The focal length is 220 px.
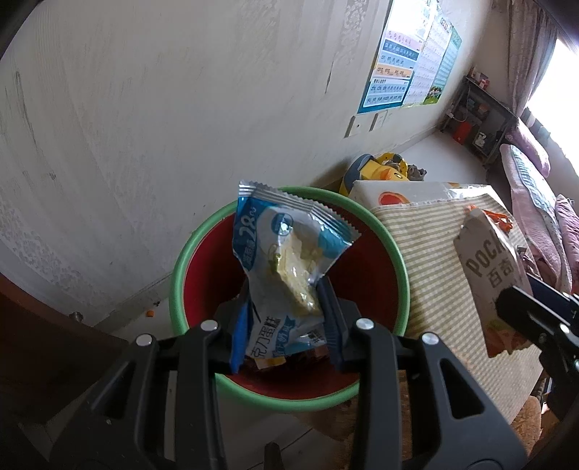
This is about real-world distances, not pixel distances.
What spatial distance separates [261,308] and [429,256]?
0.280 m

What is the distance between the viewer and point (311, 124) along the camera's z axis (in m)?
0.542

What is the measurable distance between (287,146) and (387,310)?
1.498 feet

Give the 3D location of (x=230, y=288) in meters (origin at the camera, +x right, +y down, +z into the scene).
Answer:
(-0.091, 0.096, 0.333)

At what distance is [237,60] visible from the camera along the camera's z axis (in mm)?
284

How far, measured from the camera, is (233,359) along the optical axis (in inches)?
2.65

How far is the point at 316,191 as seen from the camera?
0.271m

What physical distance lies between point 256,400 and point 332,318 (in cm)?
11.1

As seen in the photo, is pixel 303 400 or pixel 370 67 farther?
pixel 370 67

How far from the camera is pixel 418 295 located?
0.238 meters

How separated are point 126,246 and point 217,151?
0.944 feet

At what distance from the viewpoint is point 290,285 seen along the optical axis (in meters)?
0.099

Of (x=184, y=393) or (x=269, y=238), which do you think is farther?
(x=269, y=238)

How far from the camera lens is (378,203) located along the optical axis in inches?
12.72

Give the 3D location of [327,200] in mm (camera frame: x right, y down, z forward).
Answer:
(48, -33, 269)

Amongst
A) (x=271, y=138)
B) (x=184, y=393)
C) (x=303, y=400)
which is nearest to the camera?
(x=184, y=393)

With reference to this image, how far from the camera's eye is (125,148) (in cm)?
26.4
